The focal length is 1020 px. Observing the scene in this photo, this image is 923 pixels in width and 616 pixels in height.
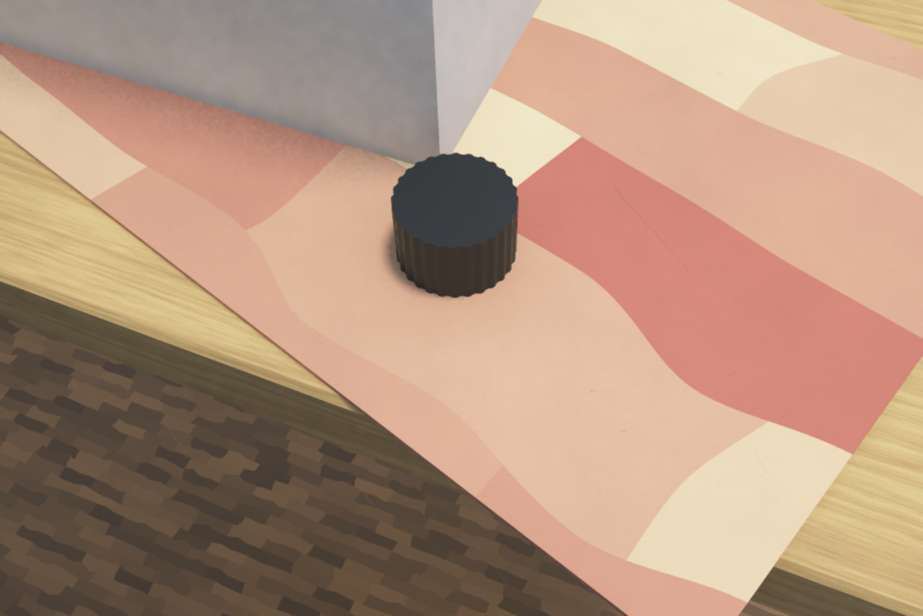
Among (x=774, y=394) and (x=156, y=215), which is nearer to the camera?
(x=774, y=394)

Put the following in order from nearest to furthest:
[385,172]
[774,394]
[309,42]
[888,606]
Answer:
[888,606], [774,394], [309,42], [385,172]

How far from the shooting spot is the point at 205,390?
310mm

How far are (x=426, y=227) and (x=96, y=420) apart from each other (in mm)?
1040

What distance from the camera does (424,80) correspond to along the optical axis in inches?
11.72

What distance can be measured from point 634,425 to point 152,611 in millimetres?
937

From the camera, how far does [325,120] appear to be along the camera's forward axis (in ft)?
1.08

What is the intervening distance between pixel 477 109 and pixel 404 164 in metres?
0.03

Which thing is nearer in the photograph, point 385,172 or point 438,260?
point 438,260

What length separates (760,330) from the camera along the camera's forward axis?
0.29 metres

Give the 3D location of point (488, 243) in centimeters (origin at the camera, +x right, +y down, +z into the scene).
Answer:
(0.7, -1.8, 28.2)

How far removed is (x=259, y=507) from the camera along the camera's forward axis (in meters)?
1.15

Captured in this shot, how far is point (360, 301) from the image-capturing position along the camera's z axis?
29.7 cm

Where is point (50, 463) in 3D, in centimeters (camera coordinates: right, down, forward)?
(-47.6, 18.0, 118.7)

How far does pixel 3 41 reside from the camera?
0.37 metres

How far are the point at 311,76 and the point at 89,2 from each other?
0.264ft

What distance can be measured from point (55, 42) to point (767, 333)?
0.841 ft

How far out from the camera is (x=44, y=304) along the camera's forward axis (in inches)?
12.16

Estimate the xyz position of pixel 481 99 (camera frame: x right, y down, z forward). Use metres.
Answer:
(0.007, -0.070, 0.344)

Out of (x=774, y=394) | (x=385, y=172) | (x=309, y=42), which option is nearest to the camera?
(x=774, y=394)

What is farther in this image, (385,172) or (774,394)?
(385,172)

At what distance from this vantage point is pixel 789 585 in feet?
0.84

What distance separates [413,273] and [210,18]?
0.335 ft
